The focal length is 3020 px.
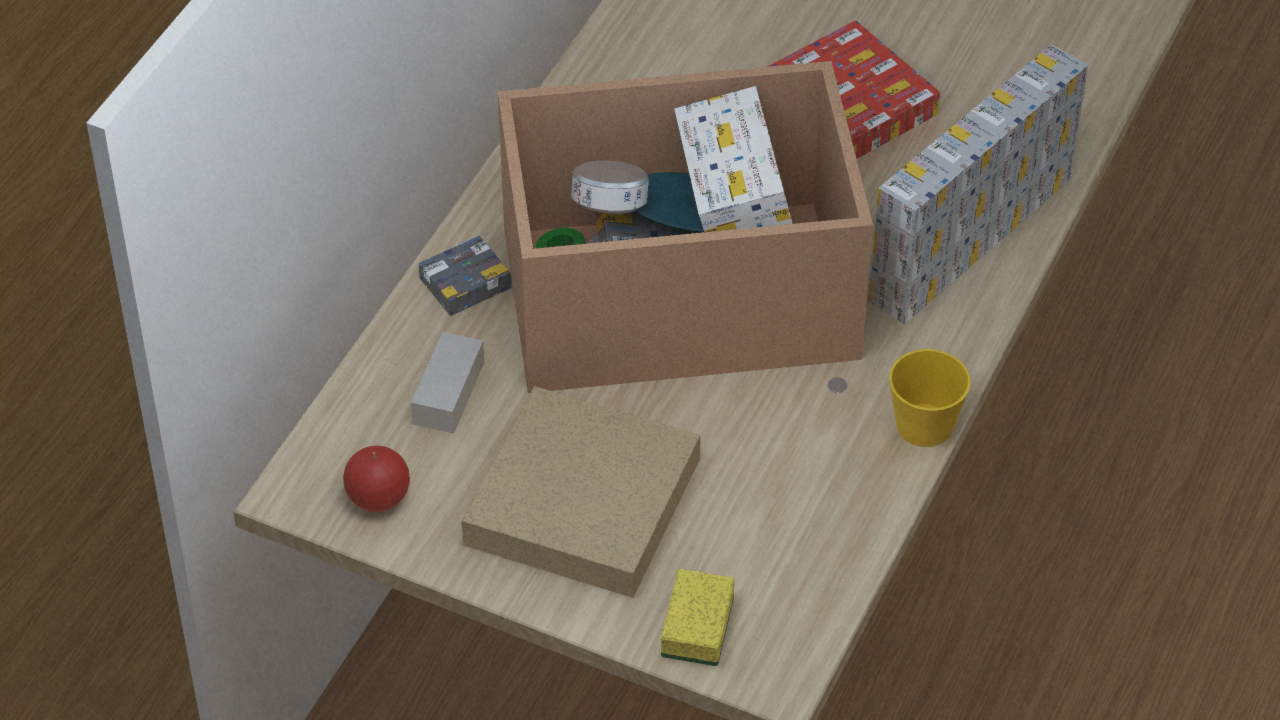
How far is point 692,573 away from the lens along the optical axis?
124.82 inches

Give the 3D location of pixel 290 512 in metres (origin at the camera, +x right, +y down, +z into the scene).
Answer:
(-0.379, 0.165, 3.268)

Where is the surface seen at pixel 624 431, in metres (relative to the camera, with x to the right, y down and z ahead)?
(-0.017, 0.078, 3.287)

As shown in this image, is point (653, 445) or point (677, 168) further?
point (677, 168)

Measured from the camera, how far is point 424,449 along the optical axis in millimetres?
3326

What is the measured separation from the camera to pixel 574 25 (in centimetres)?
396.5

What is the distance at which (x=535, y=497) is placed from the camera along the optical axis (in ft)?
10.583

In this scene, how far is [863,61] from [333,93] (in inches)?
27.96

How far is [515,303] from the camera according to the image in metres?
3.460

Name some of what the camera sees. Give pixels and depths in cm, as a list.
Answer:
- box (464, 275): 346.2 cm

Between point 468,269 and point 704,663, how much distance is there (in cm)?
59.8

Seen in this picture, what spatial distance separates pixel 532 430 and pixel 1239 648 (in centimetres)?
117.2

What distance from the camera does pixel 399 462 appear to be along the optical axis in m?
3.241

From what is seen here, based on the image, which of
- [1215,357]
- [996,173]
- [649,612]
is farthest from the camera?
[1215,357]

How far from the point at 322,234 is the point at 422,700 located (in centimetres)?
76.3

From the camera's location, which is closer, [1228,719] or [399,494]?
[399,494]

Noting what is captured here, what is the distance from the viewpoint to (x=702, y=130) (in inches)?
132.30

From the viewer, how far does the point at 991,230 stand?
349.9 cm
